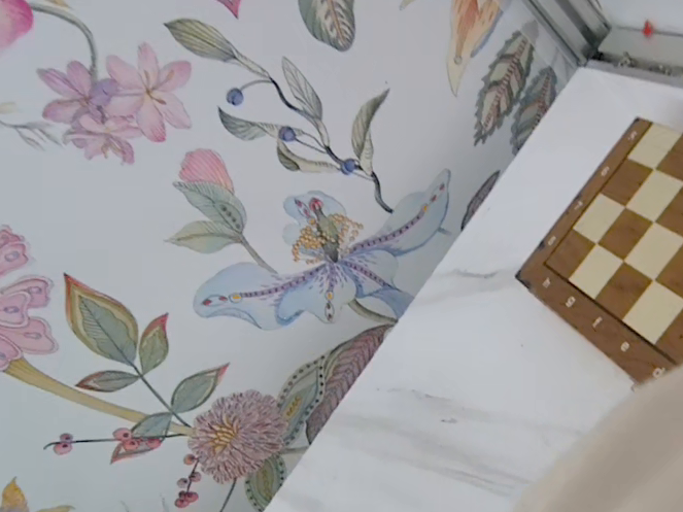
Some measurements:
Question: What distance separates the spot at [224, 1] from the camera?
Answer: Roughly 52 cm.

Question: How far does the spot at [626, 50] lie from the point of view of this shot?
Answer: It's 52 cm away.

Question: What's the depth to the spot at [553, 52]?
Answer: Looks like 60 cm.

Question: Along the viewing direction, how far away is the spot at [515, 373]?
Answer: I'd estimate 43 cm.

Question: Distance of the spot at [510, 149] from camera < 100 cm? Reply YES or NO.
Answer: YES

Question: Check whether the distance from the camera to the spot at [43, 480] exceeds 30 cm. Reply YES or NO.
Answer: YES

